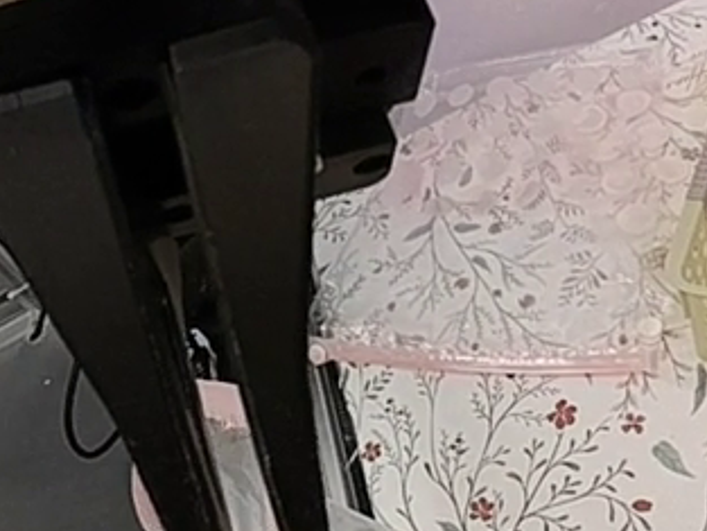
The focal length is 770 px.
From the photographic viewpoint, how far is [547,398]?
0.47m

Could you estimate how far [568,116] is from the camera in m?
0.64

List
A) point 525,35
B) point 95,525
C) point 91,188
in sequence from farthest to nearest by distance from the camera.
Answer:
1. point 525,35
2. point 95,525
3. point 91,188

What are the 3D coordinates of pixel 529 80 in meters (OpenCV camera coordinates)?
(0.169, -0.173, 0.704)

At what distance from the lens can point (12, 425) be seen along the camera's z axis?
2.244 feet

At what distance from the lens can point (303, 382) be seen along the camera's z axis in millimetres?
99

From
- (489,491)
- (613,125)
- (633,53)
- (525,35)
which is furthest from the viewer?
(525,35)

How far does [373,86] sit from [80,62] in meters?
0.06

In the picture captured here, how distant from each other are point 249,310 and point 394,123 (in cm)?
66.3

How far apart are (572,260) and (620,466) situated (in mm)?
168

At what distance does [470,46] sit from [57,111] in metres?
0.69

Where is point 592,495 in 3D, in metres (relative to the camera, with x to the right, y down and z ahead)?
(0.139, 0.132, 0.418)

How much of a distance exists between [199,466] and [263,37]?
0.06 meters

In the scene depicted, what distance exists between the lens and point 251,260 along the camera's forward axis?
3.81 inches

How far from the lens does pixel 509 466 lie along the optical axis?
1.492 feet

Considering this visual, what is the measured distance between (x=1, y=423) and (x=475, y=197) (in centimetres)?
49.8

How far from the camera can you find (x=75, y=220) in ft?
0.30

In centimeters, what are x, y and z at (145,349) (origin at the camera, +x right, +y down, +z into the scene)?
(-2.5, 1.0, 9.2)

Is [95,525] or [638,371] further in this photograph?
[95,525]

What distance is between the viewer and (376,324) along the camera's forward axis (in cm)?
58.3

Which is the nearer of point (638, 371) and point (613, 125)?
point (638, 371)

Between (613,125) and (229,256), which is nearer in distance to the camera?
(229,256)

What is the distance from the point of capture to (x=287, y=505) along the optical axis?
3.88 inches
